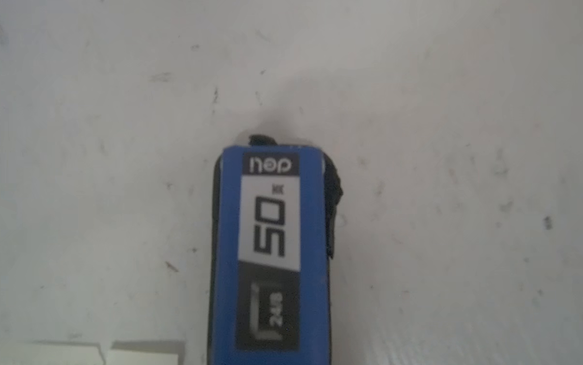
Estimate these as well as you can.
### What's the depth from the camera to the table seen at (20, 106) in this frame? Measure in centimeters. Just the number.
11.5

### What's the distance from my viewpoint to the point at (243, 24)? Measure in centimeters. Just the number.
12.2

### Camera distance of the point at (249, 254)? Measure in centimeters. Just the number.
7.4

